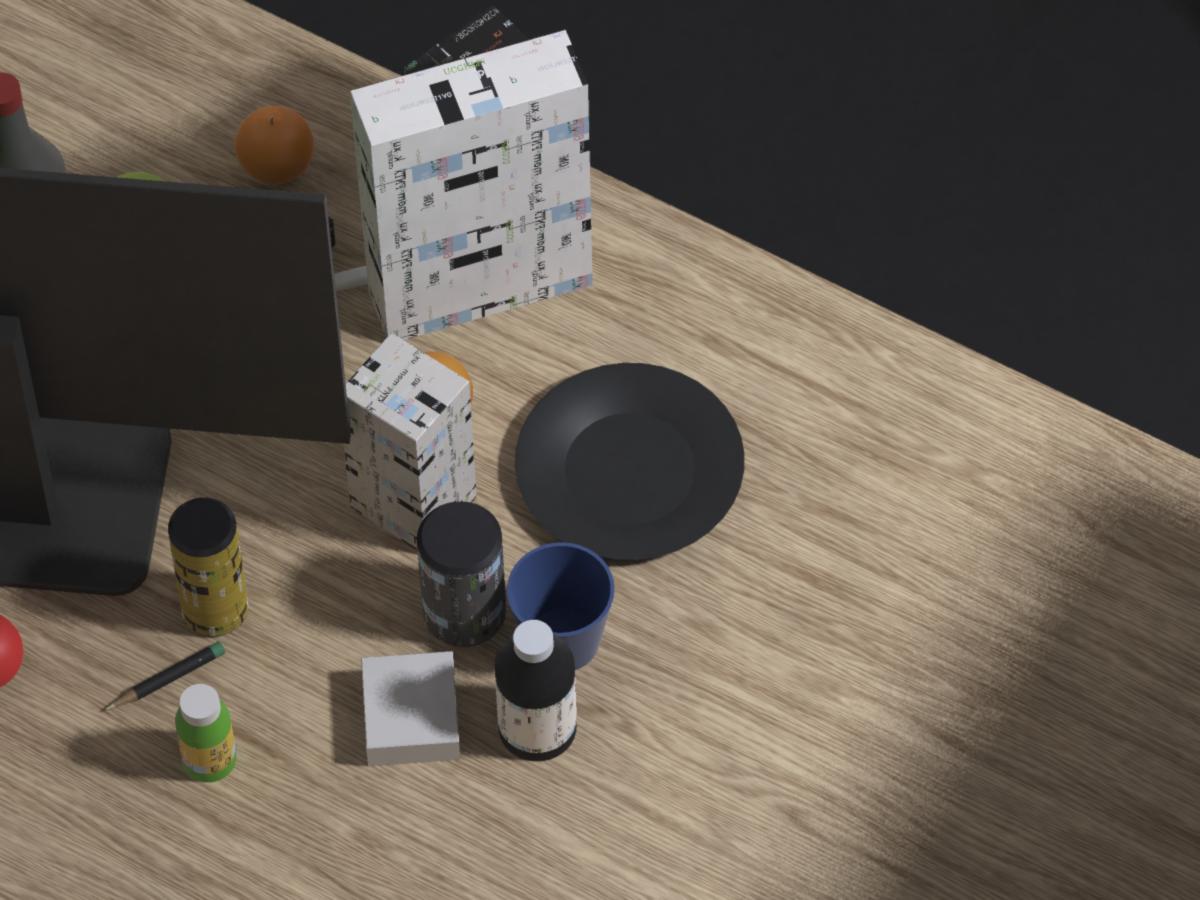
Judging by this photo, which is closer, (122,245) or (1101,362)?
(122,245)

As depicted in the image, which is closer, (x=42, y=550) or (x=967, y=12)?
(x=42, y=550)

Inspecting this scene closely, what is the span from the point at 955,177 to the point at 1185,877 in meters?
1.47

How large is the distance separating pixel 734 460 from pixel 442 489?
0.24 m

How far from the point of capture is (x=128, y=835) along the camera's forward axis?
384.6 cm

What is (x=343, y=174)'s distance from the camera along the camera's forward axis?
4163 mm

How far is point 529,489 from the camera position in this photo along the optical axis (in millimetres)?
3984

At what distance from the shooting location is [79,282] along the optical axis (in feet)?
12.18

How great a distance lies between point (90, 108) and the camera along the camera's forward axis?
4.20 metres

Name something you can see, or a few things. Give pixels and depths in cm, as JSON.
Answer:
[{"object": "bottle", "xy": [536, 693], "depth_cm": 378.7}, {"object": "plate", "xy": [629, 460], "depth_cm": 401.1}]

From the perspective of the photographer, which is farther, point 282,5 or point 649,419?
point 282,5

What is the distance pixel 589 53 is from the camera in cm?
524.1

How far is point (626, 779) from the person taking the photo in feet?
12.69

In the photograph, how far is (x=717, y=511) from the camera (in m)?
3.97

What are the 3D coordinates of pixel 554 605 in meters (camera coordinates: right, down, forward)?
(-0.036, 0.123, 3.937)

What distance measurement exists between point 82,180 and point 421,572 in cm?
45.8

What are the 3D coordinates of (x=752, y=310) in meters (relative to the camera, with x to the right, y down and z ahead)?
(0.125, -0.114, 4.088)

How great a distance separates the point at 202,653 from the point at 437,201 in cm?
40.1
